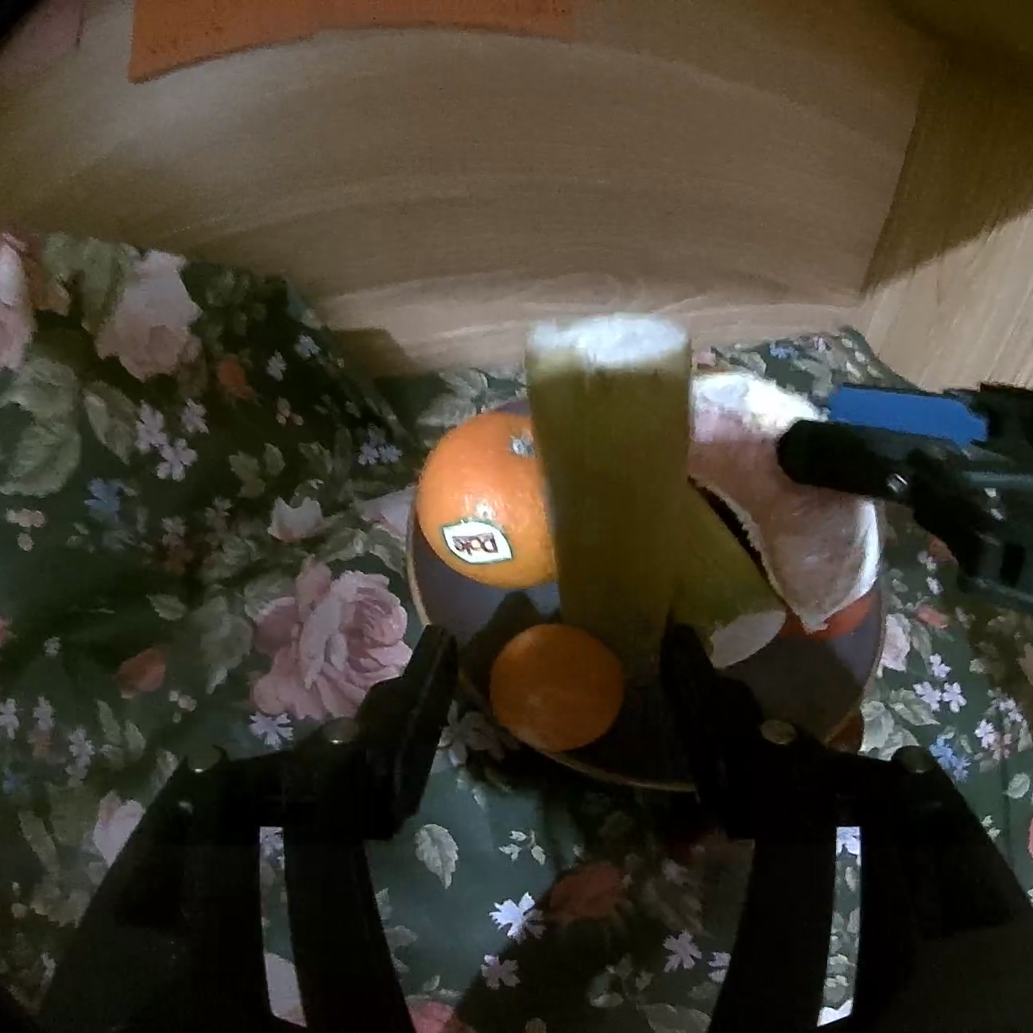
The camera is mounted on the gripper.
How wide is the small orange located at column 553, row 679, so I know how far to open the claw?
0.032 metres.
Between the Dole sticker located at column 478, row 543 and the small orange located at column 553, row 679, which is further from where the shot was taken?
The Dole sticker.
Please tell me the depth of the floral cloth located at column 164, row 482 as seen from the camera.
0.122 metres.
If you measured straight from the small orange located at column 553, row 679 to the Dole sticker located at column 478, row 543 with a ruler, what would you get?
0.045 metres.
